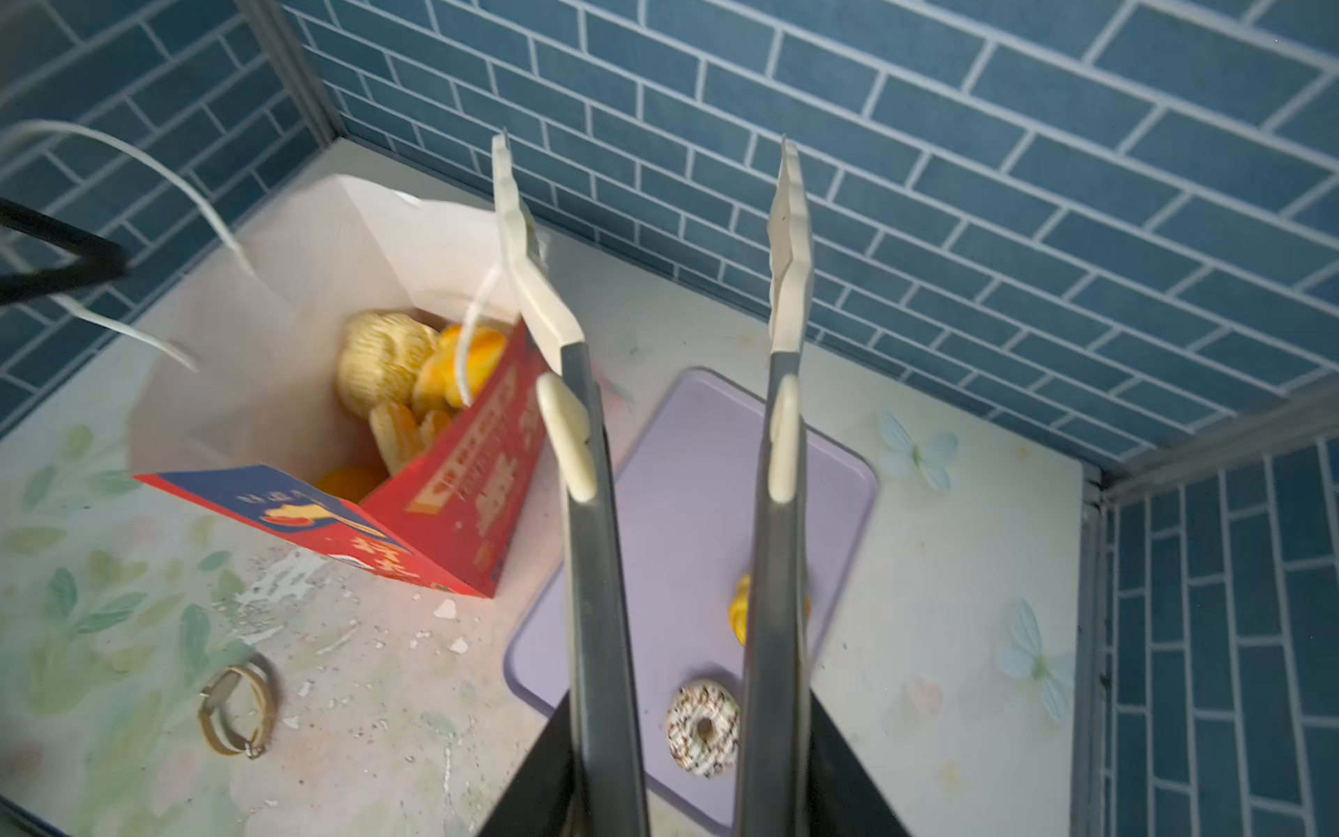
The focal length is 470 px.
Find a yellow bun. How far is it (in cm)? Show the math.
Location: (388, 341)
Opposite edges: (353, 413), (402, 314)
Apparent size = √((402 - 353)² + (413 - 314)²) = 110 px
Actual size ≈ 8.3 cm
Distance = focal length · actual size / apparent size = 470 · 8.3 / 110 = 35.5 cm
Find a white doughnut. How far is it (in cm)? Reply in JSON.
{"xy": [704, 710], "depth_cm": 42.2}
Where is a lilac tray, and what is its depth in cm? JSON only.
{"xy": [685, 480], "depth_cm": 53.8}
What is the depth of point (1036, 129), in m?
0.38
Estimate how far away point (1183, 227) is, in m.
0.39
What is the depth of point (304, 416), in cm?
34.1
